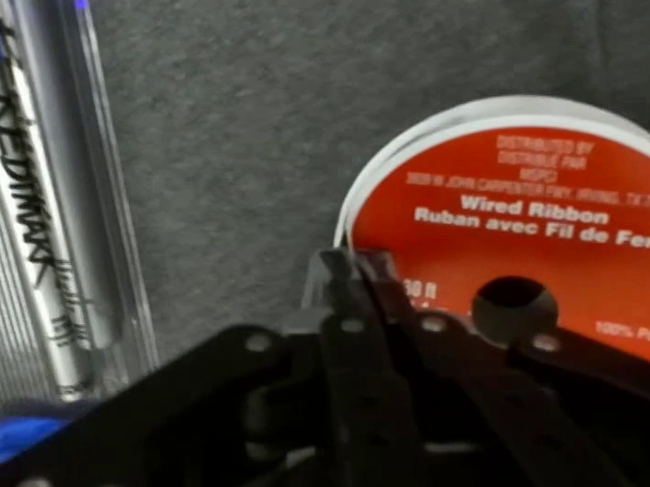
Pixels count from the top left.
Q: Depth check: which is nearer the camera, the surface at (93, 169) or the surface at (589, 24)?
A: That would be the surface at (589, 24).
Q: Give the 3D distance separating the surface at (82, 96) and the red ribbon roll at (639, 286). (in cm)
A: Looks like 15.5 centimeters.
Q: Find the depth of the red ribbon roll at (639, 286). (in cm)
A: I'd say 15.7 centimeters.
Q: Is the surface at (51, 173) less than 40 centimeters out from the lens?
A: yes
